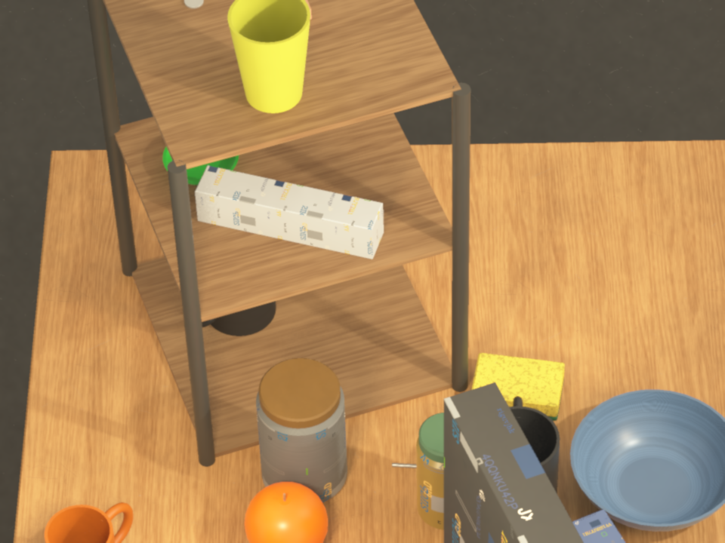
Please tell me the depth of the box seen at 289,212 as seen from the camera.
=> The box seen at 289,212 sits about 286 cm away.
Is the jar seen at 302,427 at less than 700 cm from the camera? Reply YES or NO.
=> YES
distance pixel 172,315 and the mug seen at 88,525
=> Straight line: 32 cm.
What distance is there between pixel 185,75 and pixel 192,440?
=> About 46 cm.
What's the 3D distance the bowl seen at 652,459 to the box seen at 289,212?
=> Around 47 cm, point to point.
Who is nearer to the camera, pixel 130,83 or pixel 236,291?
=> Closer: pixel 236,291
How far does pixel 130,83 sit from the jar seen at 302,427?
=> roughly 149 cm
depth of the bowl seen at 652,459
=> 299 cm or so.
